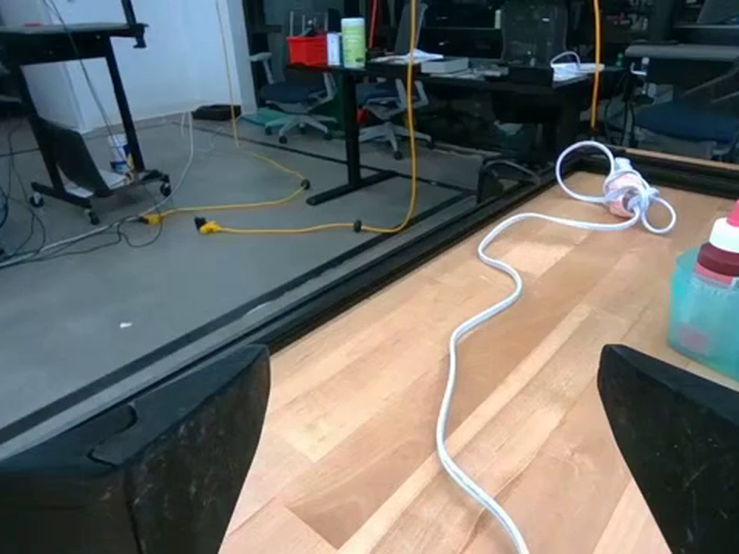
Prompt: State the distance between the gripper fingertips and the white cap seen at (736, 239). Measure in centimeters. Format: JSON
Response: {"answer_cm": 29.9}

